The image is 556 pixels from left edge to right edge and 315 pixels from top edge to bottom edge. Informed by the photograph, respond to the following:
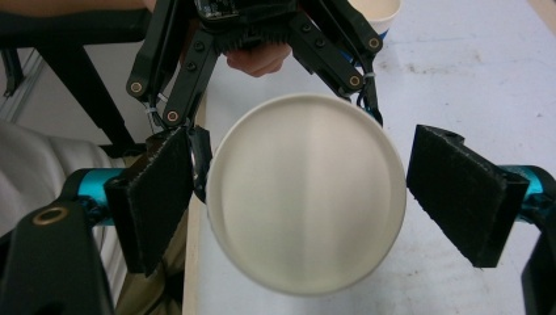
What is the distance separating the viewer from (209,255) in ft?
0.92

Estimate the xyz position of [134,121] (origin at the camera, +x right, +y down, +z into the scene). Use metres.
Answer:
(-0.578, -0.147, 1.144)

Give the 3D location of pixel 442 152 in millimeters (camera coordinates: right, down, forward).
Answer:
(52, -2, 89)

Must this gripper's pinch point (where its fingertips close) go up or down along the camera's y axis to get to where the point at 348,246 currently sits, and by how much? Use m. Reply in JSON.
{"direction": "down", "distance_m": 0.021}

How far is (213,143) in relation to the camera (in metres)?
0.34

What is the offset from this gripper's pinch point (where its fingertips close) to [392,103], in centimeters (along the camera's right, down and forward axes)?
(13.8, -7.8, 25.1)

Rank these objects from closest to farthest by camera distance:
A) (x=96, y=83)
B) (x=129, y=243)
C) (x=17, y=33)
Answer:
(x=129, y=243), (x=17, y=33), (x=96, y=83)

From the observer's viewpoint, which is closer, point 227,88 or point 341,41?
point 341,41

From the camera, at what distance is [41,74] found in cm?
121.7

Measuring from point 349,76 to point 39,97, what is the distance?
4.720 ft

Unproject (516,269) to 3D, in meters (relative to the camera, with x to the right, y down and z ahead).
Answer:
(0.225, 0.106, 0.267)

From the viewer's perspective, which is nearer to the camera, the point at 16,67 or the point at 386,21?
the point at 386,21

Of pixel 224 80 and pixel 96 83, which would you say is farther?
pixel 96 83

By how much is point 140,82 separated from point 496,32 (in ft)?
1.69

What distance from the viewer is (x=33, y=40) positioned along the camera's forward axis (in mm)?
358

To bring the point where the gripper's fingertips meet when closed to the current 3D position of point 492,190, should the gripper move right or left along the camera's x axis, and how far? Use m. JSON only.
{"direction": "right", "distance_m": 0.044}

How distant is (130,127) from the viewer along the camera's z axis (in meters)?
1.13

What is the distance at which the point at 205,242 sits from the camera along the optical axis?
0.938ft

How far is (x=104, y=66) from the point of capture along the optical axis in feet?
4.27

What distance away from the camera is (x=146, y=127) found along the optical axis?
44.37 inches

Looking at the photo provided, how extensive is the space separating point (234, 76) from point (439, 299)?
344mm

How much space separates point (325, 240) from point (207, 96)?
0.32m

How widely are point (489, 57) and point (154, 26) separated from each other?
455 millimetres

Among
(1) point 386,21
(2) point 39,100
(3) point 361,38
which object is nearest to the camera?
(3) point 361,38

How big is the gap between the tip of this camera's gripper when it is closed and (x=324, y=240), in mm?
27

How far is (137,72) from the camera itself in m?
0.13

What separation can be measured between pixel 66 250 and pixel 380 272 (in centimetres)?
27.0
